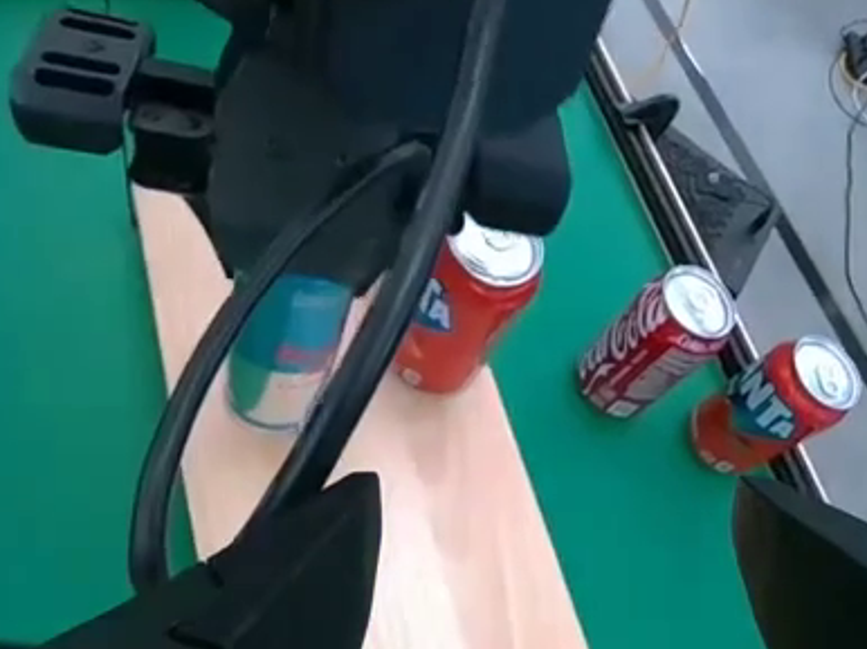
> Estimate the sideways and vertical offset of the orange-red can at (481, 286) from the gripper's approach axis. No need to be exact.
left: 2 cm, down: 3 cm
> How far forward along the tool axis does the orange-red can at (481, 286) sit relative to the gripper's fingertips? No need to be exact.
about 26 cm
